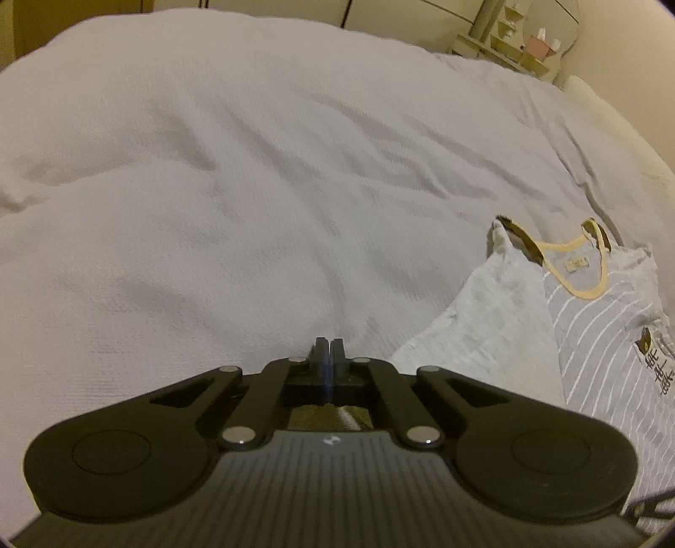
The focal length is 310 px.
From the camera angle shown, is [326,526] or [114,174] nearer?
[326,526]

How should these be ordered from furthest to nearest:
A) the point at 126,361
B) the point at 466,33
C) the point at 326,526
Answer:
the point at 466,33 → the point at 126,361 → the point at 326,526

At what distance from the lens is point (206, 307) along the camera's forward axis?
14.3 centimetres

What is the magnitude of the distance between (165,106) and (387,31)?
176.4cm

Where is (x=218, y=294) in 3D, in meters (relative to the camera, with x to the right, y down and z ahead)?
(-0.057, 0.011, 0.149)

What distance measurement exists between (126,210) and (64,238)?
0.143 ft

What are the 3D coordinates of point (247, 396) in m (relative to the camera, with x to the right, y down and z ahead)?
(-0.023, 0.034, 0.078)

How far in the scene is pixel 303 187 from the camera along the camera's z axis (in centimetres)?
21.0

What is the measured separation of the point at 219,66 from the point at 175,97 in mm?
103

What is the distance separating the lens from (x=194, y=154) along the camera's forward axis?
0.188 metres

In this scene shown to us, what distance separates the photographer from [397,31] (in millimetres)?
1385

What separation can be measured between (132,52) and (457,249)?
0.487 m

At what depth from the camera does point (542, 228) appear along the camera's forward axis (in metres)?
0.325

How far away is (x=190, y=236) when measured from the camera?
6.28 inches

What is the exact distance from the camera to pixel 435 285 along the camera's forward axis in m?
0.209

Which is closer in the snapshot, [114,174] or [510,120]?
[114,174]

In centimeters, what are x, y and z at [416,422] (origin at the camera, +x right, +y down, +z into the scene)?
(2.0, 3.5, 6.6)

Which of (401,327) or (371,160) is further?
(371,160)

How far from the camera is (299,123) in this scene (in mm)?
246

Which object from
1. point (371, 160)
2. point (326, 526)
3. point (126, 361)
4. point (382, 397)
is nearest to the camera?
point (326, 526)

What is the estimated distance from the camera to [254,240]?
174 millimetres

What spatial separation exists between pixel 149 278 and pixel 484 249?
0.257 meters

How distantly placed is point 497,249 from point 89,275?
312mm
